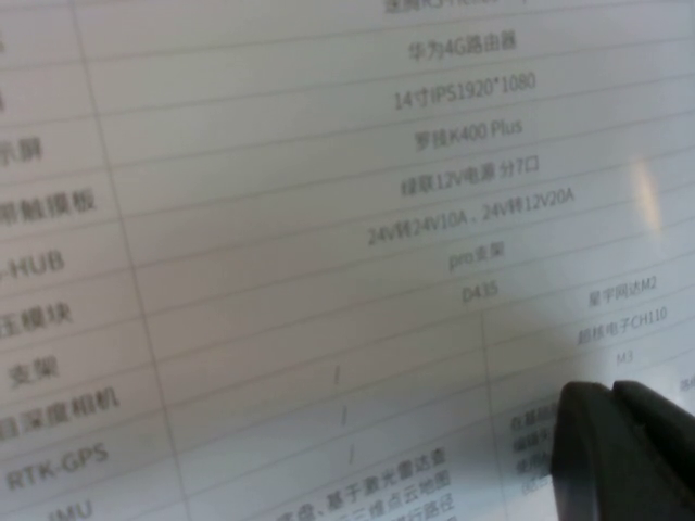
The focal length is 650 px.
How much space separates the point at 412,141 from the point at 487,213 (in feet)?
0.064

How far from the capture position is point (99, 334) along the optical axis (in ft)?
0.306

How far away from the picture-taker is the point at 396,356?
116 millimetres

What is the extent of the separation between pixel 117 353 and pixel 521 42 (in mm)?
85

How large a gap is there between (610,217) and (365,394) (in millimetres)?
59

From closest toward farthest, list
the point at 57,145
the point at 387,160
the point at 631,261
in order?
the point at 57,145 → the point at 387,160 → the point at 631,261

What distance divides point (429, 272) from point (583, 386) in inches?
1.24

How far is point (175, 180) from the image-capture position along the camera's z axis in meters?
0.094

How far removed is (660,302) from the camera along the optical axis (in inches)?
5.28

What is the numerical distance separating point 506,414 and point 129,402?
0.071m

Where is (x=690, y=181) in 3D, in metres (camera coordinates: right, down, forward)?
(0.067, -0.017, 0.127)

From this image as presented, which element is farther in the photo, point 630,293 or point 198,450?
point 630,293

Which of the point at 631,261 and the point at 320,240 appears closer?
the point at 320,240

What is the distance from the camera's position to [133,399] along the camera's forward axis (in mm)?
97

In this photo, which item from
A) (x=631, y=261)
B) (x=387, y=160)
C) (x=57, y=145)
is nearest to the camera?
(x=57, y=145)

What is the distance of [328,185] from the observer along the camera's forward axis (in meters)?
0.105

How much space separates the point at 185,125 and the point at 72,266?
0.083 ft

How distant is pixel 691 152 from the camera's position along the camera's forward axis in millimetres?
126

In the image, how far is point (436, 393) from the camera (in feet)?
0.396

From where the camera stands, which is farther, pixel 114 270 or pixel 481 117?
pixel 481 117

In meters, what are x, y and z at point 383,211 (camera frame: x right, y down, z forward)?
(0.007, -0.010, 0.110)

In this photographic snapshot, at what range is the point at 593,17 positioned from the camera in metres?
0.119

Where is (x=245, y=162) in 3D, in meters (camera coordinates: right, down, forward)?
(-0.015, -0.016, 0.098)
